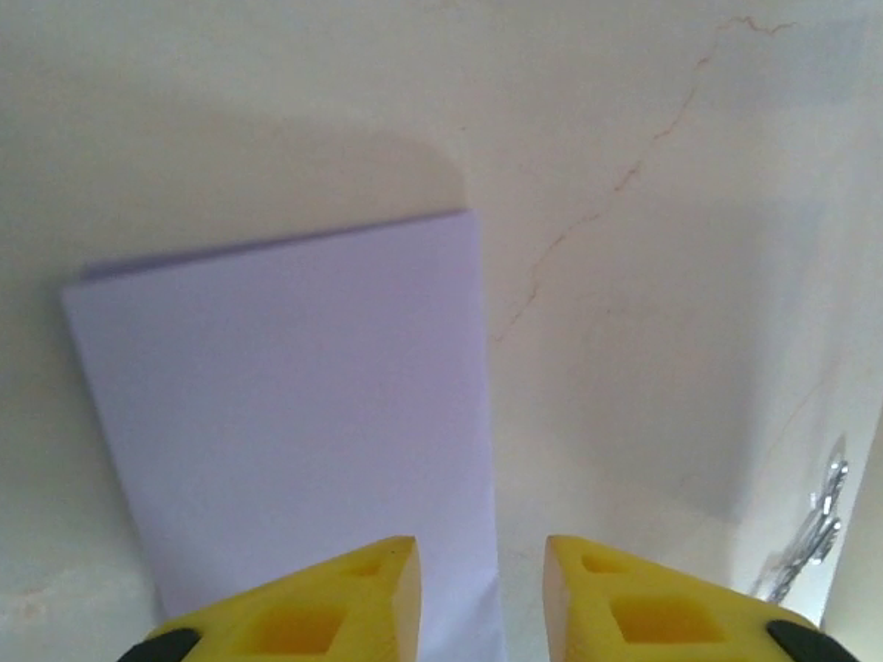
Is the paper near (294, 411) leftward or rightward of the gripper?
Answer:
left
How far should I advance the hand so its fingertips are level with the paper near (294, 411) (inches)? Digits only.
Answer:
1.9
